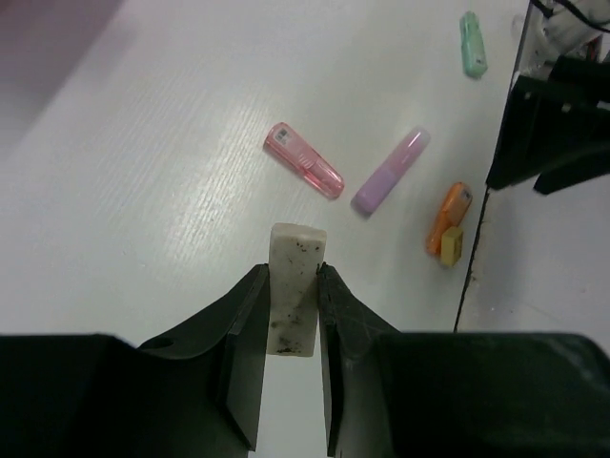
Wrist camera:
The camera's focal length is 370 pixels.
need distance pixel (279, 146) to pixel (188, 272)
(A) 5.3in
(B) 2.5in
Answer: (A)
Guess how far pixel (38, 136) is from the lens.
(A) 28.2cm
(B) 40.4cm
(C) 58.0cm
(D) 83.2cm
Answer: (A)
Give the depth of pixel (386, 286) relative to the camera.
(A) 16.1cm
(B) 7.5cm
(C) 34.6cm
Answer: (C)
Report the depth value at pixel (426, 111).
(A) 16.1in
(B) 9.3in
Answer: (A)
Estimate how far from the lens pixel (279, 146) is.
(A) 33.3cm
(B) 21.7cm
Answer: (A)
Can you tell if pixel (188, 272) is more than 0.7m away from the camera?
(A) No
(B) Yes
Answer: (A)
